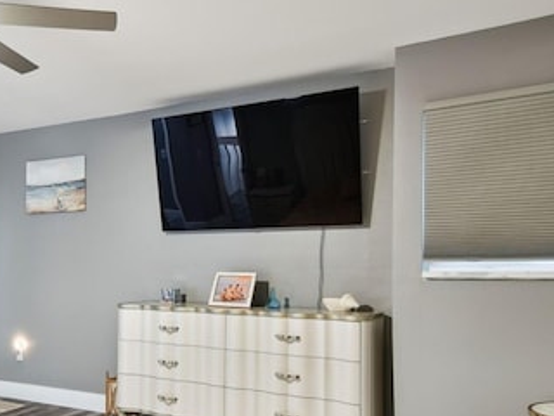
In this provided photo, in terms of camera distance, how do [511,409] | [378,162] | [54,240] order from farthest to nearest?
[54,240], [378,162], [511,409]

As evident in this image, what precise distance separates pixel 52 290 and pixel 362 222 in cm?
284

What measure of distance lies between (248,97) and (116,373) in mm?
2416

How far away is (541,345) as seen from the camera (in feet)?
10.5

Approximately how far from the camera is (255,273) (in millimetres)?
4205

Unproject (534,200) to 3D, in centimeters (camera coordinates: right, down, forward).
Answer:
(129, -3, 326)

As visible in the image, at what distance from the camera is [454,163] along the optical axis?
343 cm

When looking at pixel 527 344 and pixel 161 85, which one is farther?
pixel 161 85

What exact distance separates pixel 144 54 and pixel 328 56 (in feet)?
3.71

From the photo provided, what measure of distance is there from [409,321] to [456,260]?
0.43 m

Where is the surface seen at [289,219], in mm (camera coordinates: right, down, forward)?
(72, 83, 4090)

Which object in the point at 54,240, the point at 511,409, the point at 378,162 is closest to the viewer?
the point at 511,409

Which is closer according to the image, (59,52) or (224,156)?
(59,52)

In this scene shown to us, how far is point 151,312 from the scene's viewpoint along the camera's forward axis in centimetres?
399

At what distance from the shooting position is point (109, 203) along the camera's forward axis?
4780mm

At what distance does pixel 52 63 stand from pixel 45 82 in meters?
0.42

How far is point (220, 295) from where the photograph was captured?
4135 mm

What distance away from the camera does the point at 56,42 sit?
3.22 m

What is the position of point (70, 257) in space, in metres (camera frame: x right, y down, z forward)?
(-1.86, 0.44, 4.90)

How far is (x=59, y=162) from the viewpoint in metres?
5.00

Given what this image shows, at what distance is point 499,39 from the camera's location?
3.42m

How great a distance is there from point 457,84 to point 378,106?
611mm
